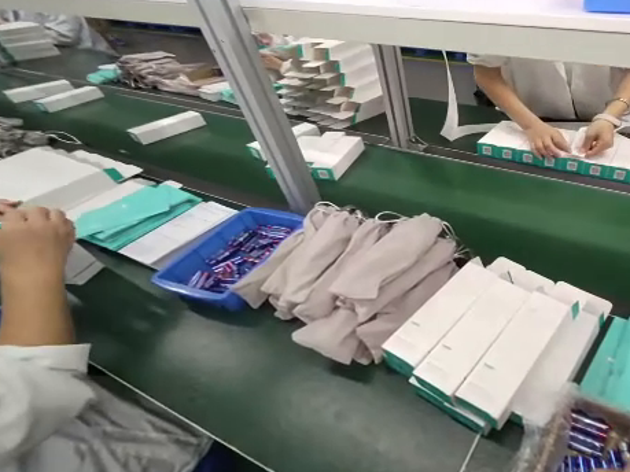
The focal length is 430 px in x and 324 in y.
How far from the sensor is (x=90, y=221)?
0.971 m

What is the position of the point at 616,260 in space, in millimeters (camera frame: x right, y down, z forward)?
(444, 66, 575)

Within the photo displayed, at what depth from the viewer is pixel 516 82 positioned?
2.890 feet

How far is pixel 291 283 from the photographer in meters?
0.639

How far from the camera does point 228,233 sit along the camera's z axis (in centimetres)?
85.8

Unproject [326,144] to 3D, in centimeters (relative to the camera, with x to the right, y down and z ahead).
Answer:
(1.9, -27.4, 101.1)

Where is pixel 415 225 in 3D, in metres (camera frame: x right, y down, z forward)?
(0.129, -0.015, 0.575)

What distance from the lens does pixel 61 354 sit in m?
0.659

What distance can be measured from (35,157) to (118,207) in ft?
1.086

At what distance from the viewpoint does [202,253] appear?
0.830 meters

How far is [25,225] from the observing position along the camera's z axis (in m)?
0.745

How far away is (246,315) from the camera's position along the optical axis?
782 millimetres

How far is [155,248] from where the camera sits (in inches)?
34.61
